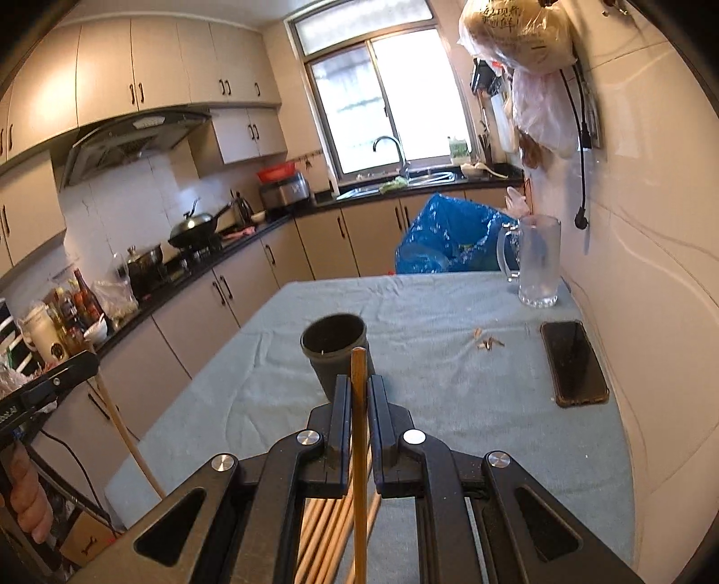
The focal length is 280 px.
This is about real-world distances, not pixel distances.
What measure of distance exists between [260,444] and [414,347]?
27.0cm

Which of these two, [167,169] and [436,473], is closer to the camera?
[436,473]

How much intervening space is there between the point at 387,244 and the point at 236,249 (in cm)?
86.4

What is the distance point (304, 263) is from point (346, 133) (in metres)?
1.153

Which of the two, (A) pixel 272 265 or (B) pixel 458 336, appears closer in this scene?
(B) pixel 458 336

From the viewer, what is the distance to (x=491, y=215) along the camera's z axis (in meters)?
0.742

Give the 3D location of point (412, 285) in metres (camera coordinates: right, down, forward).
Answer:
(0.125, -0.054, 0.589)

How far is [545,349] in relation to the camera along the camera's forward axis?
331 mm

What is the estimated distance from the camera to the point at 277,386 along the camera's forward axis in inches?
16.37

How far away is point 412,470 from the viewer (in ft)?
0.222

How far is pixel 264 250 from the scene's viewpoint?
4.920ft

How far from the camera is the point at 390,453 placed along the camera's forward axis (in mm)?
72

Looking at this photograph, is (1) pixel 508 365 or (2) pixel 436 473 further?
(1) pixel 508 365

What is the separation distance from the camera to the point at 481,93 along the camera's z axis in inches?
47.13

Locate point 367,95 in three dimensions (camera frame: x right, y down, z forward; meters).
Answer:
(0.100, -1.686, 1.674)

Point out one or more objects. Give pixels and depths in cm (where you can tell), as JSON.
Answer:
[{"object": "black phone", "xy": [573, 361], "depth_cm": 28.3}, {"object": "blue bag", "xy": [446, 241], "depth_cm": 81.4}, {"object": "glass mug", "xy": [537, 260]}, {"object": "blue-grey cloth", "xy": [449, 382], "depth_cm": 34.0}]

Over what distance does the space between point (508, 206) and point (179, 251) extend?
73.31 inches

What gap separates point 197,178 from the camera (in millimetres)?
1553
